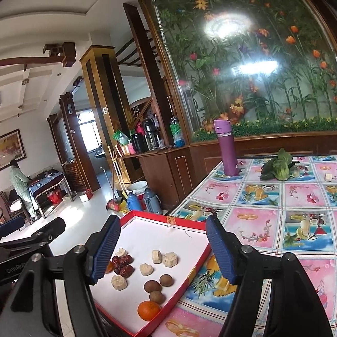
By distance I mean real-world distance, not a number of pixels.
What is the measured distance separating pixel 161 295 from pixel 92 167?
371.0 cm

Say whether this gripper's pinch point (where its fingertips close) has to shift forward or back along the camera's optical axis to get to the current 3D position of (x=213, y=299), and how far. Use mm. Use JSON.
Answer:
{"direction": "forward", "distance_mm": 49}

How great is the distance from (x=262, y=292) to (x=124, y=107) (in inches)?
94.41

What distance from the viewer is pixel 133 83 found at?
4665mm

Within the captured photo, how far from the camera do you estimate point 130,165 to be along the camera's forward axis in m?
2.212

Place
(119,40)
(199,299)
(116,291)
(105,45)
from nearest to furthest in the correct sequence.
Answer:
(199,299) < (116,291) < (105,45) < (119,40)

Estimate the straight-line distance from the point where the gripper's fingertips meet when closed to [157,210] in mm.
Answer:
1710

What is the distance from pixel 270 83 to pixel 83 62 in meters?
2.561

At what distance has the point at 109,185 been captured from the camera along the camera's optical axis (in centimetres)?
358.9

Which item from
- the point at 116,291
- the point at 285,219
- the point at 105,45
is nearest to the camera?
the point at 116,291

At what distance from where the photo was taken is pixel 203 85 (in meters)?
1.351

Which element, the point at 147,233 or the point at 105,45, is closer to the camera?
the point at 147,233

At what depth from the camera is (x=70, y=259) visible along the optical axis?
61mm

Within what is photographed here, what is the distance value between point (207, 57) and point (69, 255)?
1.618 meters

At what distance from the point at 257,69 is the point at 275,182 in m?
1.137

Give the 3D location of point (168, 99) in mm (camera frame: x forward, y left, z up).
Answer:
(1719, 0, 802)

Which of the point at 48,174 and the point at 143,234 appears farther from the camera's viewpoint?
the point at 48,174

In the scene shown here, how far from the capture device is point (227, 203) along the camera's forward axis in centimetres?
42.8

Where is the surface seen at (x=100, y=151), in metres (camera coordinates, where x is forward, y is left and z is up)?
(4.696, 2.135, 0.550)

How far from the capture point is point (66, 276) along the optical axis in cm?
5.0

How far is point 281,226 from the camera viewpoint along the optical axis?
10.66 inches

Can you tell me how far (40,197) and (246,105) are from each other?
13.925ft

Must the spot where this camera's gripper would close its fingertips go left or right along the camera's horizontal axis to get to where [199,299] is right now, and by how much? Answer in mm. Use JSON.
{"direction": "right", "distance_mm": 54}

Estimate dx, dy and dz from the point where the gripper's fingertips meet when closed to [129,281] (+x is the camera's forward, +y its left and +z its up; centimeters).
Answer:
(10.6, 6.8, -16.5)

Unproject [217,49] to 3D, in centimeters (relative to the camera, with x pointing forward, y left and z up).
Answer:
(110.9, -46.0, 108.8)

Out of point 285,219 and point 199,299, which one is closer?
point 199,299

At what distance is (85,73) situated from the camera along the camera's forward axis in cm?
194.5
